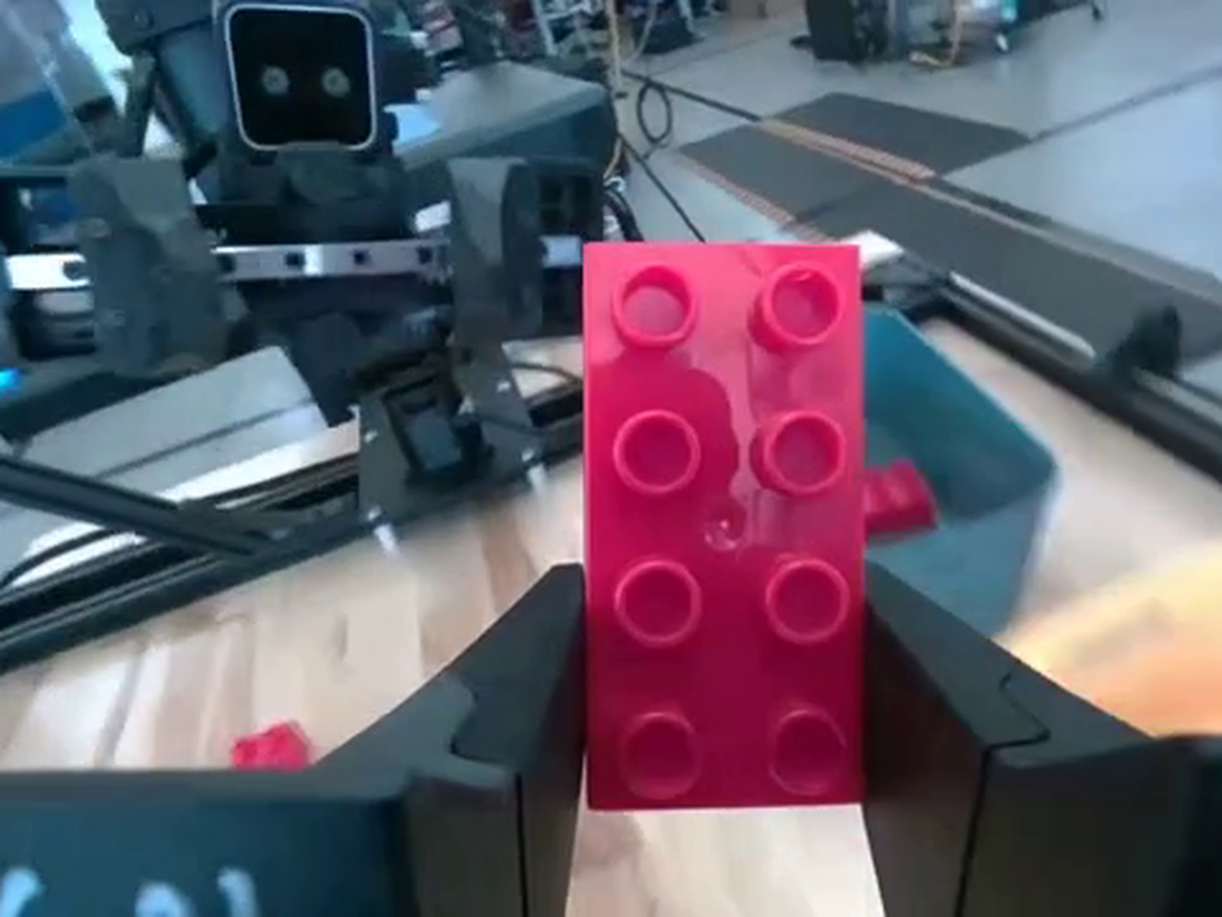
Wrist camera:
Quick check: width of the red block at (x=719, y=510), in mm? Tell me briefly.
The estimated width of the red block at (x=719, y=510) is 32 mm.
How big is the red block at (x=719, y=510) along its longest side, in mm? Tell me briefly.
The length of the red block at (x=719, y=510) is about 63 mm.
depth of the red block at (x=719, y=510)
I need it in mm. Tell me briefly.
The red block at (x=719, y=510) lies at roughly 93 mm from the camera.
